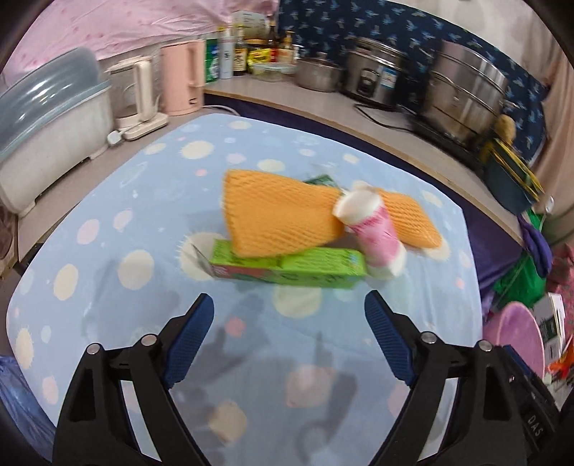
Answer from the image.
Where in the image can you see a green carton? (x=305, y=269)
